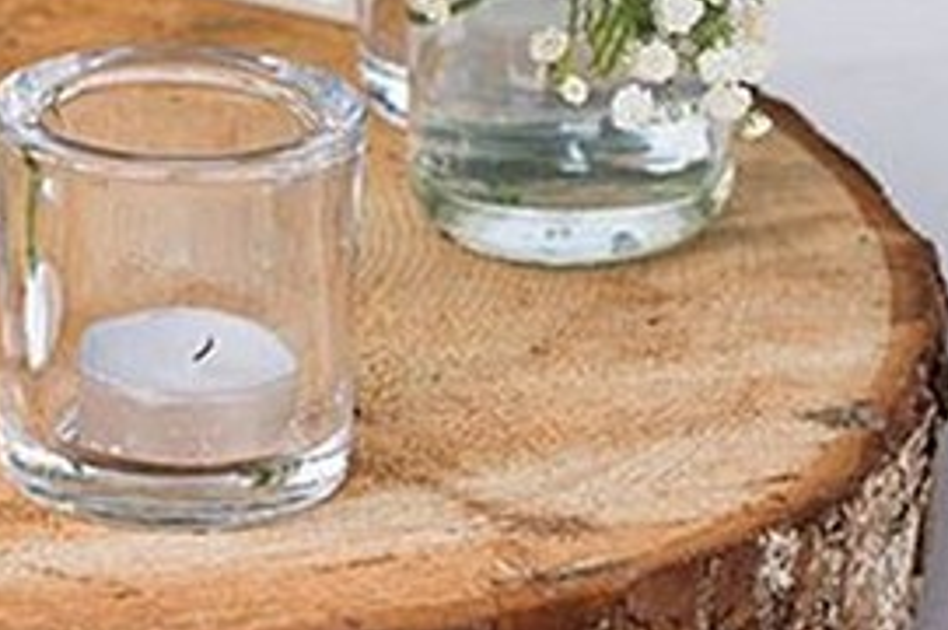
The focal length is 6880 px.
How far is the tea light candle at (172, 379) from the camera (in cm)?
123.4
